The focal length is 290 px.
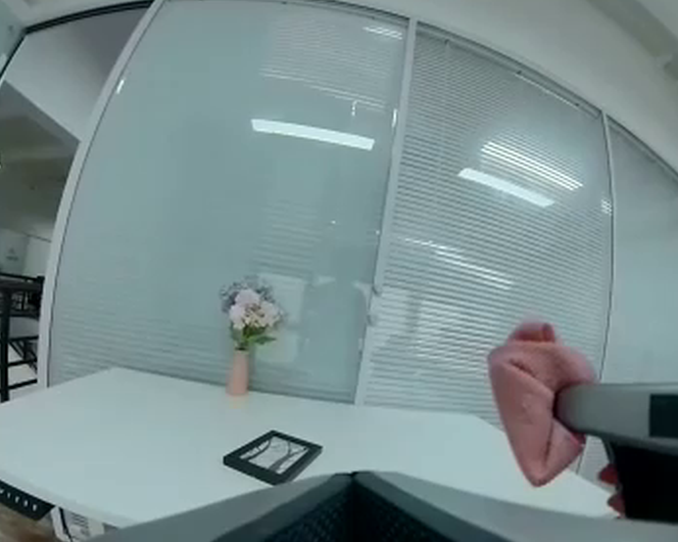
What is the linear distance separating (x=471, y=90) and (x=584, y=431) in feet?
4.47

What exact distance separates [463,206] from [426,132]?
1.006 feet

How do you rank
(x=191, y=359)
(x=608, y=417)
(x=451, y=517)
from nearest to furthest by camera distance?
(x=451, y=517) → (x=608, y=417) → (x=191, y=359)

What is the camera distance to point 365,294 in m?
0.92

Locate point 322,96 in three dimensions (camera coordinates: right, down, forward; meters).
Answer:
(-0.059, -0.631, 1.014)

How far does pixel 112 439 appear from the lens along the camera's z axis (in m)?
0.36

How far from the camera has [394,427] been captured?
681 mm

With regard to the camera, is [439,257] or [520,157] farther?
[520,157]

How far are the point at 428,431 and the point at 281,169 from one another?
0.90 metres

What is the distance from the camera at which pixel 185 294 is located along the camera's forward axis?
0.86 meters

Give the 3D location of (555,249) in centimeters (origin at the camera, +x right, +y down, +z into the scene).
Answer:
(85.0, -10.9, 102.5)

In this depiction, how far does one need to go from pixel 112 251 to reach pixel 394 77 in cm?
118.8

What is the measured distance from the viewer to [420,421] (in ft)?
2.47

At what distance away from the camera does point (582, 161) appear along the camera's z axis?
1.13 meters

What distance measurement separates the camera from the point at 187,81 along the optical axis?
0.98m

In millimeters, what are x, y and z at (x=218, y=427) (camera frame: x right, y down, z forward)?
(-244, 308, 512)

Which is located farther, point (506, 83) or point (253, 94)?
point (506, 83)

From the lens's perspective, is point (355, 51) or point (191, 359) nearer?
point (191, 359)

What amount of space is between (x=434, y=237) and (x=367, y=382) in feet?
1.72

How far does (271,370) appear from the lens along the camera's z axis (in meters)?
0.85

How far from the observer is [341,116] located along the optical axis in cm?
100.7

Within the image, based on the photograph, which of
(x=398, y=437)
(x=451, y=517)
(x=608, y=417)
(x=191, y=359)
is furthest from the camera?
(x=191, y=359)

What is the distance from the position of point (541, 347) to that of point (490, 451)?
24.51 inches
